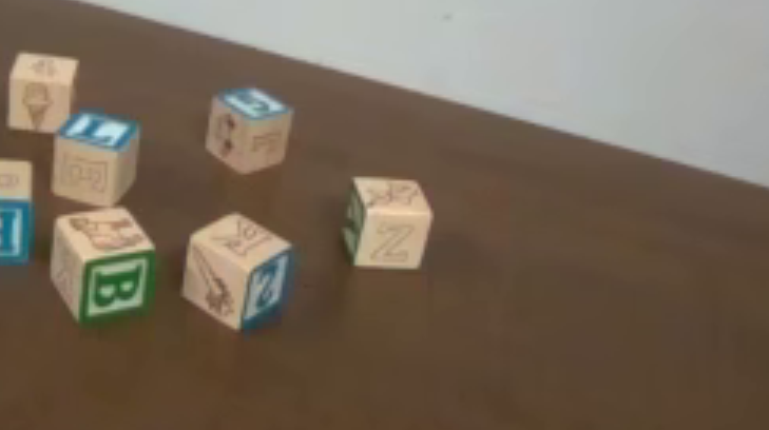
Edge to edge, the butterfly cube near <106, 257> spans 41 millimeters.
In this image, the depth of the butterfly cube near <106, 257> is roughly 382 millimeters.
